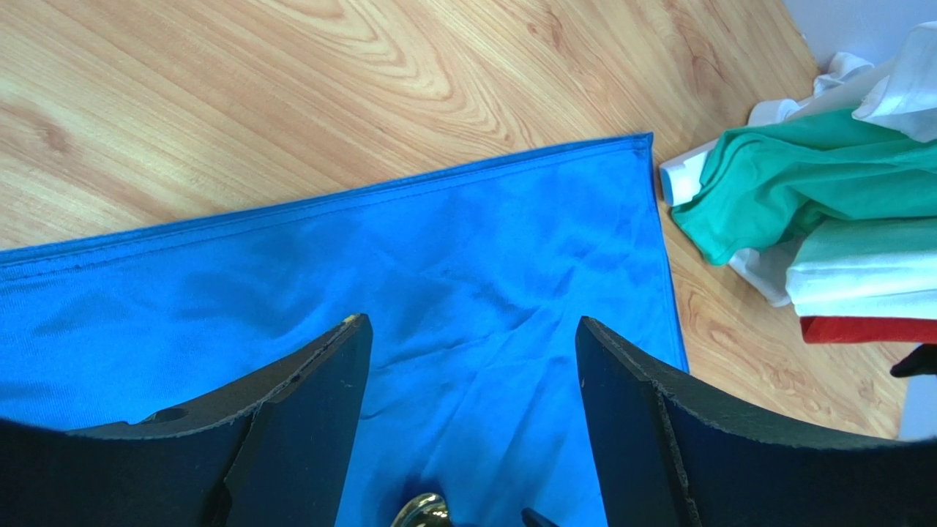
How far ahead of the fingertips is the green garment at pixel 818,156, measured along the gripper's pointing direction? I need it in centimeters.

18.2 centimeters

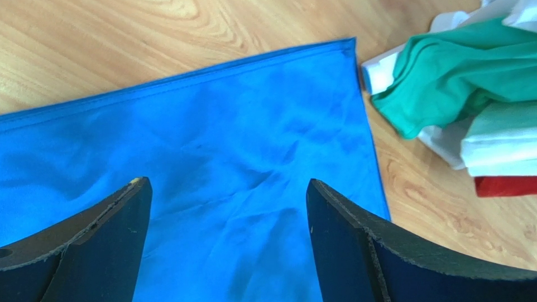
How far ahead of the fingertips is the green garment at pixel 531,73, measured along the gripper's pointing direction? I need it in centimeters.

19.1 centimeters

